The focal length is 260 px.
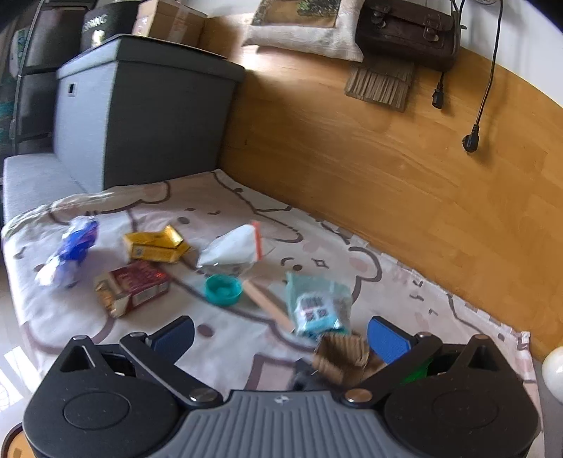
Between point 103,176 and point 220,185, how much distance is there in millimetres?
325

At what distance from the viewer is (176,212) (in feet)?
1.63

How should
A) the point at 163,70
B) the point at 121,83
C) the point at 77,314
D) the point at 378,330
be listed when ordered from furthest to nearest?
1. the point at 163,70
2. the point at 121,83
3. the point at 77,314
4. the point at 378,330

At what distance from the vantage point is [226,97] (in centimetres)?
59.3

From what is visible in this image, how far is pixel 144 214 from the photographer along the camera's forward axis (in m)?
0.47

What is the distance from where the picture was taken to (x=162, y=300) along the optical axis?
0.30m

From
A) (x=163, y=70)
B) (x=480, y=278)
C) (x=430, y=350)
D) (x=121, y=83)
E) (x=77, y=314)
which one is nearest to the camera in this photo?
(x=430, y=350)

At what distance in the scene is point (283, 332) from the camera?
1.057 ft

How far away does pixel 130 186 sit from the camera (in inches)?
19.47

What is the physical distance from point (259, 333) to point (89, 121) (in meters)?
0.59

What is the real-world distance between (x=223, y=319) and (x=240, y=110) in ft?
1.89

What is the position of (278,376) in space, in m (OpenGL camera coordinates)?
(-0.003, -0.128, -0.264)

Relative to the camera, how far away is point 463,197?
1.431ft

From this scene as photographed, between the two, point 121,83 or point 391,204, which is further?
point 391,204

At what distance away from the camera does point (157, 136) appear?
0.49 meters

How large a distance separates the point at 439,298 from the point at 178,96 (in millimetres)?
728

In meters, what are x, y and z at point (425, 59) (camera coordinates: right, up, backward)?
(0.278, 0.380, -0.339)

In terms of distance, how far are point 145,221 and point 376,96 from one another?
20.28 inches

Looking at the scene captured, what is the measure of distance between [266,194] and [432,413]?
2.192 feet

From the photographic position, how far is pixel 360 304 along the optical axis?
41.3 cm

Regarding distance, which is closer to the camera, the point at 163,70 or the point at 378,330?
the point at 378,330

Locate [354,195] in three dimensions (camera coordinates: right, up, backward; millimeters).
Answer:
(166, 141, -564)
